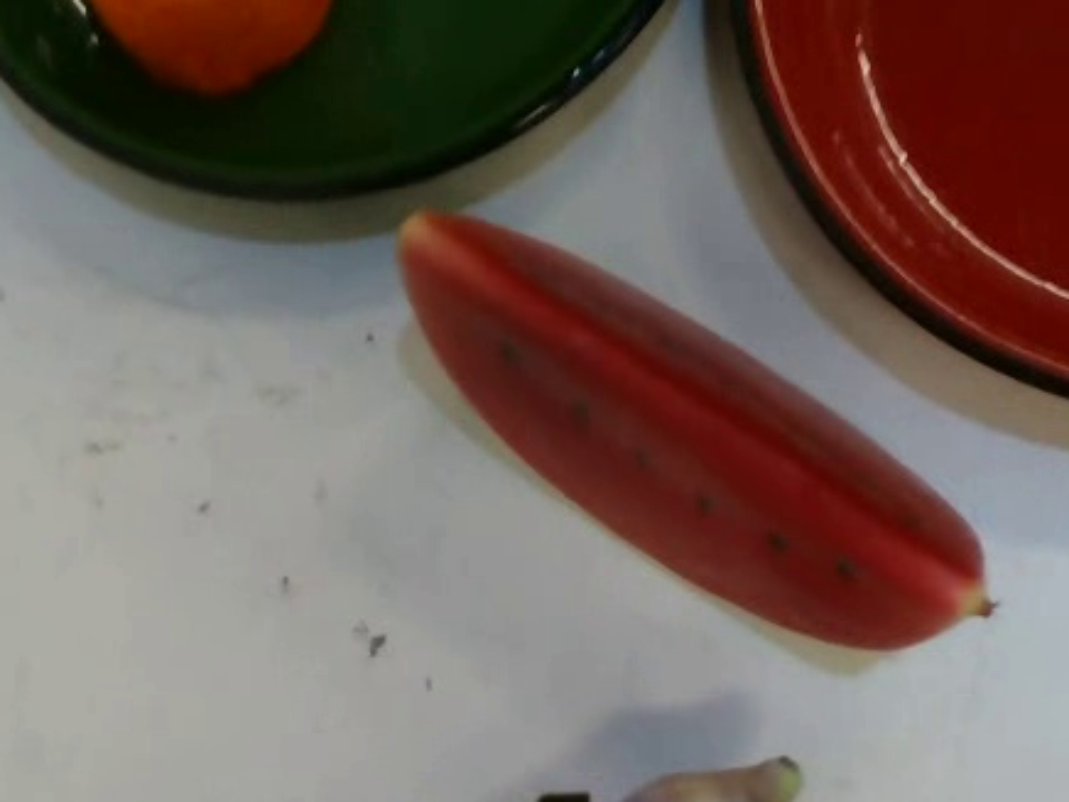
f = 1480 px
Question: How long is the watermelon slice, measured along its longest visible side?
Answer: ~14.6 cm

Question: I'm about to grab the watermelon slice. How wide is it?
Answer: ~5.8 cm

Question: The watermelon slice vs the green plate at <373, 121>, which is nearer the lens?
Answer: the watermelon slice

Question: Distance of the red plate at <888, 212> from the lens?
Answer: ~37.5 cm

